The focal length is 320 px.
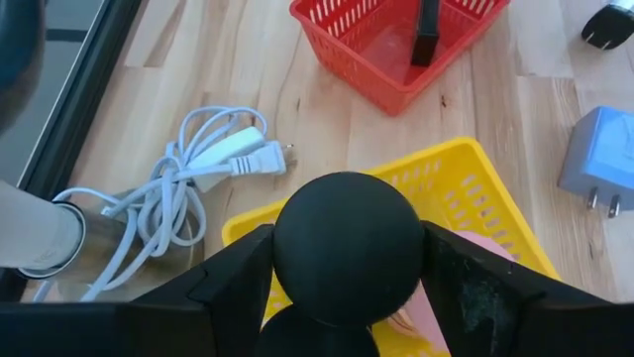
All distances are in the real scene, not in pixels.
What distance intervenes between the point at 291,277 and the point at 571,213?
22.0 cm

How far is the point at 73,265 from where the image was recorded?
15.9 centimetres

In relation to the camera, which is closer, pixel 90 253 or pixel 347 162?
pixel 90 253

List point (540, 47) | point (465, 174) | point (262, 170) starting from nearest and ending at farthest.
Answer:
point (465, 174) → point (262, 170) → point (540, 47)

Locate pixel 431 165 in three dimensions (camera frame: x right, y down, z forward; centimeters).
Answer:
(6.8, -1.0, 19.3)

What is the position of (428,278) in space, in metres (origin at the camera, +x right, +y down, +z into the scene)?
(0.032, 0.029, 0.095)

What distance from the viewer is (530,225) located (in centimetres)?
21.7

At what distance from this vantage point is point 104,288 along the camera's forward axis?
18.6 centimetres

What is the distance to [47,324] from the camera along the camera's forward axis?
0.034m

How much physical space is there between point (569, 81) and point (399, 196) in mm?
250

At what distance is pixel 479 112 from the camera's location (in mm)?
251

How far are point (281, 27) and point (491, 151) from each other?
0.214 meters

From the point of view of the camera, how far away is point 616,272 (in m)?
0.203

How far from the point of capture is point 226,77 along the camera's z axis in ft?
0.937

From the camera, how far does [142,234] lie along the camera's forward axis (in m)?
0.188

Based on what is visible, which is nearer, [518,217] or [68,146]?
[518,217]

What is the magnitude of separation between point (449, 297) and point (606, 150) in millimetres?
200
